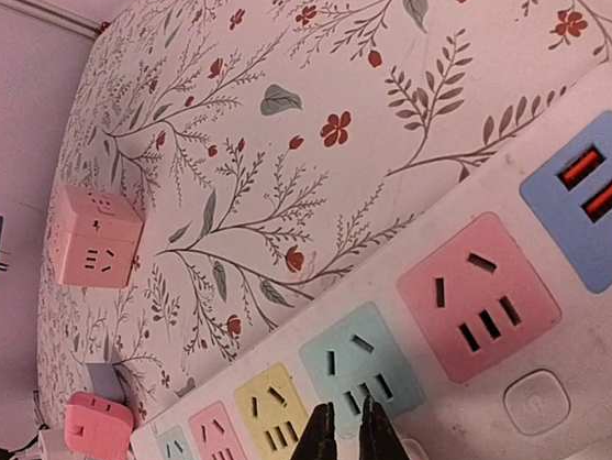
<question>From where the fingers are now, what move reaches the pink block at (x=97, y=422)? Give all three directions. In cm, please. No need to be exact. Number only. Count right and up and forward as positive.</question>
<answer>-19, -14, 7</answer>
